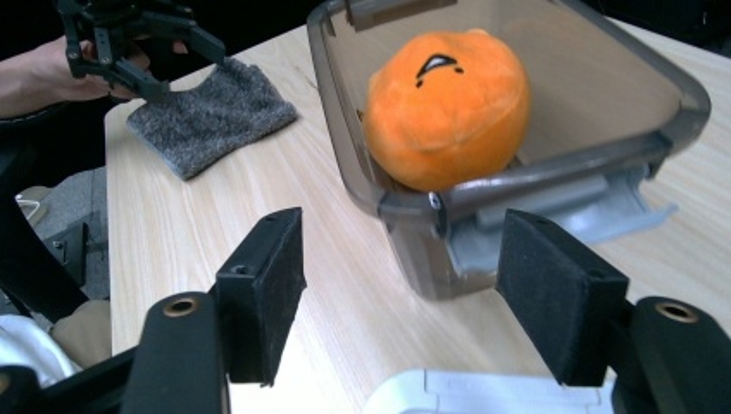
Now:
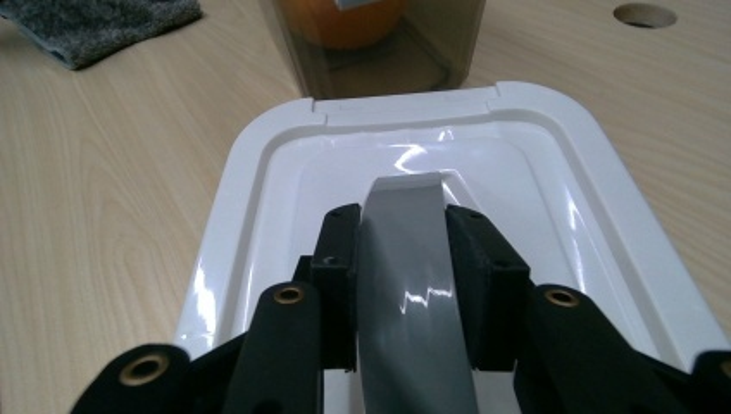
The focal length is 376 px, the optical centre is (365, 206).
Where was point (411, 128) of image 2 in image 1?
out of view
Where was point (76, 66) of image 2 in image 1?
[186, 178]
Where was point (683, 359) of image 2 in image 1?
out of view
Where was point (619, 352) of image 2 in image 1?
on the gripper
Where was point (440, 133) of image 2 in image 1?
out of view
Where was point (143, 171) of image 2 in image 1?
hidden
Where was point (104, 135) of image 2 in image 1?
[208, 270]
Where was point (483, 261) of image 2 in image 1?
on the gripper
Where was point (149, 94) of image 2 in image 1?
[247, 219]
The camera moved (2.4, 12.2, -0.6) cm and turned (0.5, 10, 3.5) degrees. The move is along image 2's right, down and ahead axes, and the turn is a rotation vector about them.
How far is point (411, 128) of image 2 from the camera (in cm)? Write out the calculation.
In image 1: out of view, so can't triangulate
Depth ≈ 17.3 cm
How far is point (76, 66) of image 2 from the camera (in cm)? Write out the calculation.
In image 1: (186, 178)
Lens distortion: small
Without the rotation = (186, 178) rotated by (-0.5, -10, -3.5) degrees = (96, 193)
Disparity in y = 193 - 66 = 127 px
Pixels from centre = 193 - 206 = -13 px
Depth = (focal length * move down - pixels from centre * move ahead) / disparity = (376 * 12.2 - (-13) * (-0.6)) / 127 = (4587.2 - 7.8) / 127 = 4579.4 / 127 = 36.1 cm
